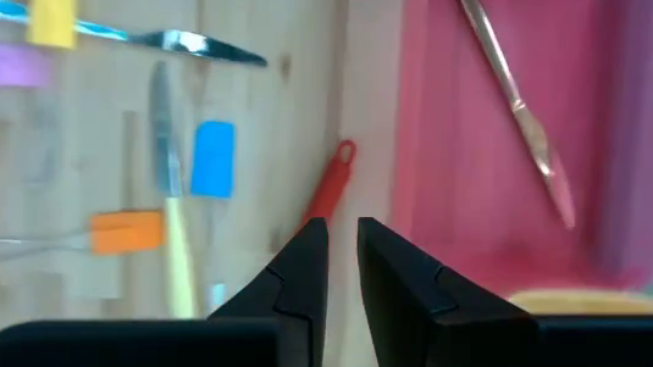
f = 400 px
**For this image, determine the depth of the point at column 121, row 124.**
about 0.308 meters

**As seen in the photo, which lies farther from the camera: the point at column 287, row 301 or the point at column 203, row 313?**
the point at column 203, row 313

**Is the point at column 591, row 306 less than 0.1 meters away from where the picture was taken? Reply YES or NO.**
NO

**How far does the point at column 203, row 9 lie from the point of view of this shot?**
about 0.304 meters

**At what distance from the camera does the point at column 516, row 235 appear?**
about 0.351 meters

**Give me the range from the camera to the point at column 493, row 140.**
about 0.340 meters

